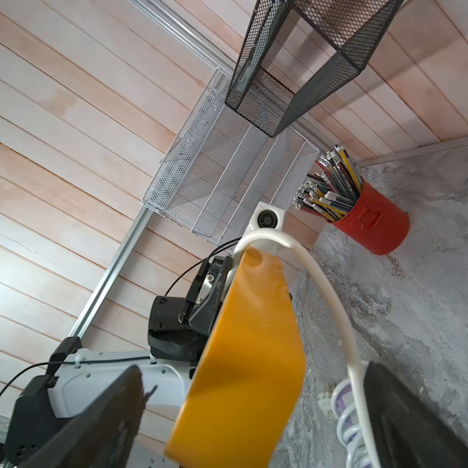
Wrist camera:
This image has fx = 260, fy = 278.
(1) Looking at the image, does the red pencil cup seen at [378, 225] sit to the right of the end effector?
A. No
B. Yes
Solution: B.
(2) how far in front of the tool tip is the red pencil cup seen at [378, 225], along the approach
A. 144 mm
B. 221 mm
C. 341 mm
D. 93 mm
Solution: C.
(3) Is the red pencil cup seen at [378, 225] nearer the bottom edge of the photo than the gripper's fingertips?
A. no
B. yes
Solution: A.
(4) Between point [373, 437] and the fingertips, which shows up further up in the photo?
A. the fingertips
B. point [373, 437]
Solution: A.
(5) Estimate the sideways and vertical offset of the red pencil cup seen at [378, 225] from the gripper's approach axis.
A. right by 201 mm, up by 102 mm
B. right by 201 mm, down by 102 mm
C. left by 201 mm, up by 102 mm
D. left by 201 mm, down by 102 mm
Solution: B.
